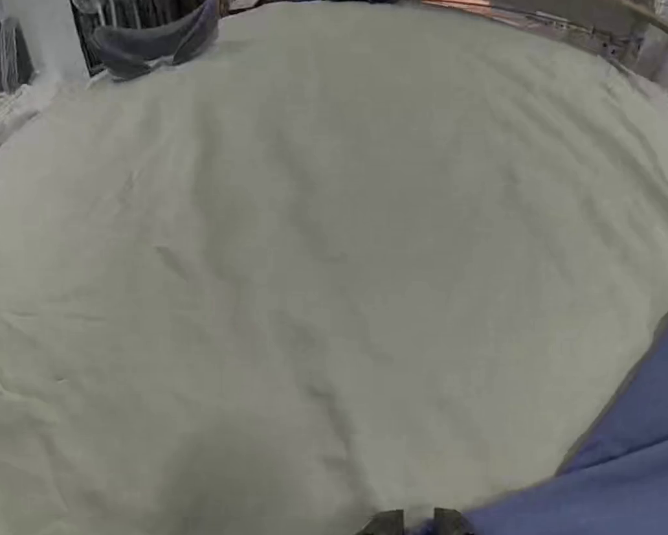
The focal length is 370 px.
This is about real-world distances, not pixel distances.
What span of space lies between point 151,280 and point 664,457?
28.5cm

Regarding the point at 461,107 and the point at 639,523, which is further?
the point at 461,107

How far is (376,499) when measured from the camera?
4.65 inches

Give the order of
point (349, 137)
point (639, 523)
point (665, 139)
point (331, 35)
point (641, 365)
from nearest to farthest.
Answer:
point (639, 523) → point (641, 365) → point (349, 137) → point (665, 139) → point (331, 35)

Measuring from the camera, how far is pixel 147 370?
15.3 cm

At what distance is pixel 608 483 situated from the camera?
0.113 m

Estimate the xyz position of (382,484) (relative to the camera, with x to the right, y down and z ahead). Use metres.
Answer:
(0.016, 0.081, 0.121)

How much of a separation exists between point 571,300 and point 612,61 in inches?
33.73

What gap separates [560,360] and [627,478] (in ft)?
0.227

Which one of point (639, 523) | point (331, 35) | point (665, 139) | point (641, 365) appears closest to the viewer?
point (639, 523)

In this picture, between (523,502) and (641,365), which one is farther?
(641,365)

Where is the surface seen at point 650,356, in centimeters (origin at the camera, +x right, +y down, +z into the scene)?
(17.3, 4.1, 14.7)

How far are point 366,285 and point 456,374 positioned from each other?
0.197 feet

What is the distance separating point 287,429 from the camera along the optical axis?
137 millimetres

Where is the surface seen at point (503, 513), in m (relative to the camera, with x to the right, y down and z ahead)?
(0.065, 0.097, 0.112)

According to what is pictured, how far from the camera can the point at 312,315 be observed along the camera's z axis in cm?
16.8

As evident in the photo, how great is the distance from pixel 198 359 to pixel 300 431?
0.057 metres

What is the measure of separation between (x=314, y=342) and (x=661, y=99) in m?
0.764

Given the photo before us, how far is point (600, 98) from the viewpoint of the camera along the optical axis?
1.246ft

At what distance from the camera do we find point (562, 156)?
0.257 m

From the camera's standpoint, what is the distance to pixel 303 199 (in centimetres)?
21.9

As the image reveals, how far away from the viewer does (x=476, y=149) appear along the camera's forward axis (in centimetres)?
25.4
